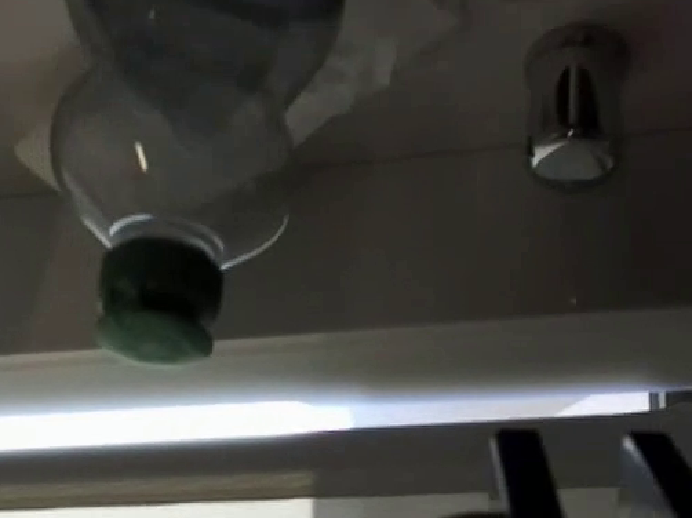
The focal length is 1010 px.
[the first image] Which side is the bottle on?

left

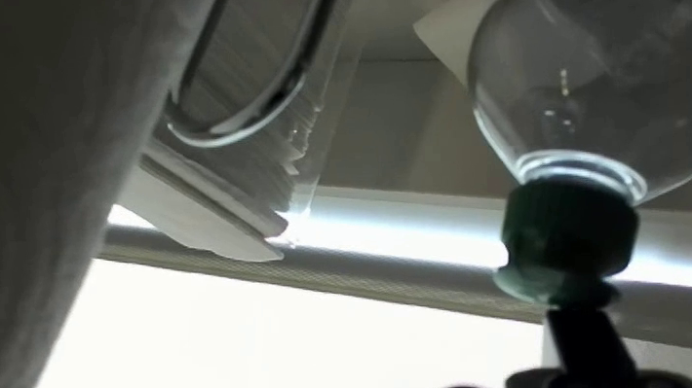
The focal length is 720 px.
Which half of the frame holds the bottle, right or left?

right

